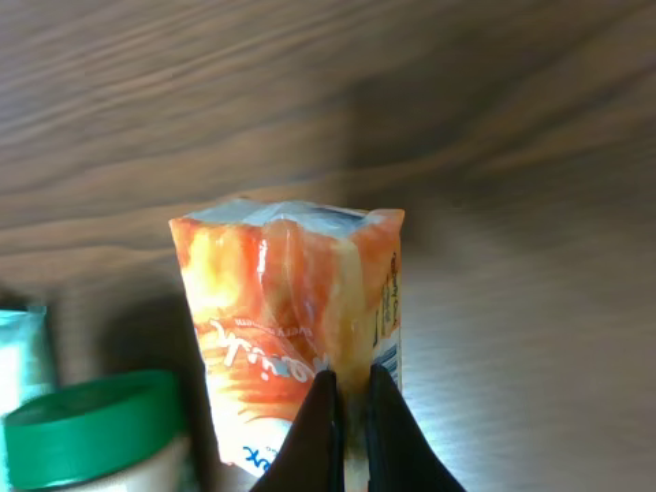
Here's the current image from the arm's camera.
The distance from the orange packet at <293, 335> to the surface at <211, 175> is 137 mm.
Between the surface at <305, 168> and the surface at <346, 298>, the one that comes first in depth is the surface at <346, 298>.
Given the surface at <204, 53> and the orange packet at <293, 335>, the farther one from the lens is the surface at <204, 53>.
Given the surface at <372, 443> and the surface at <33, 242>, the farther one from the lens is the surface at <33, 242>.
